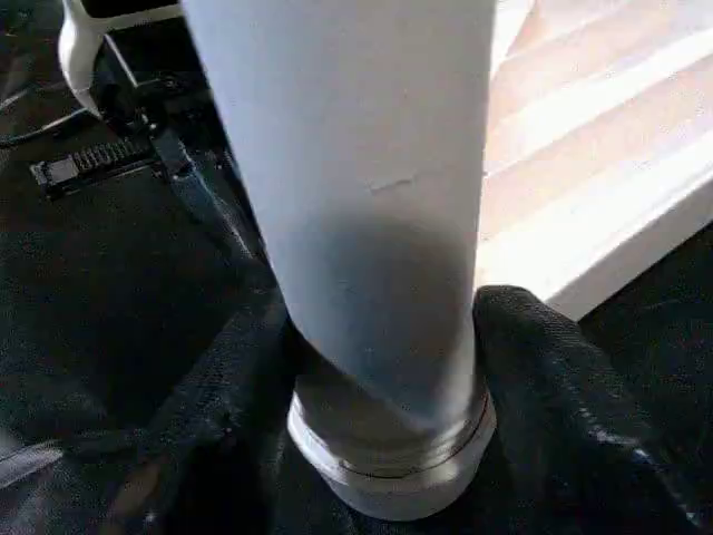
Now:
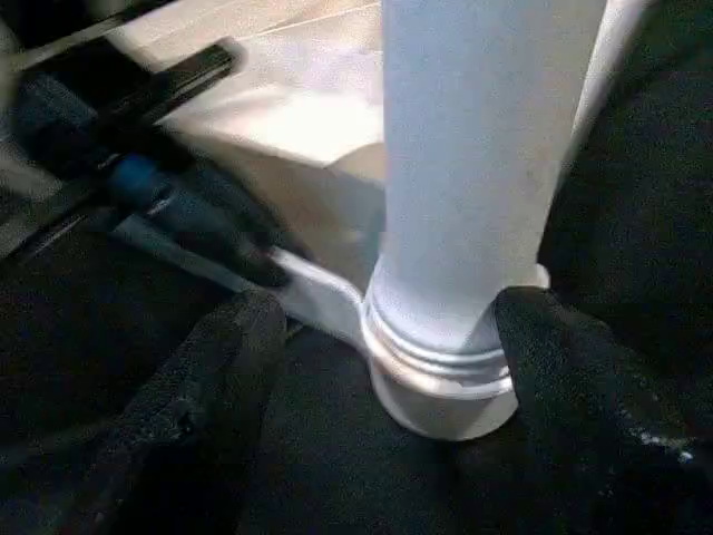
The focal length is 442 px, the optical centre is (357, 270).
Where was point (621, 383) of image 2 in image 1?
on the gripper
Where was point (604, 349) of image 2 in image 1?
on the gripper
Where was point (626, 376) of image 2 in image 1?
on the gripper
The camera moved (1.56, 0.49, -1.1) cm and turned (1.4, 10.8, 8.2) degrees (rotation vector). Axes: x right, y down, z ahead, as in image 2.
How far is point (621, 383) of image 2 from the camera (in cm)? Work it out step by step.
In image 1: it moves with the camera, so can't triangulate
Depth ≈ 6.3 cm
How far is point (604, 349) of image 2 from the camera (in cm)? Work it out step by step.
In image 1: it moves with the camera, so can't triangulate
Depth ≈ 7.0 cm
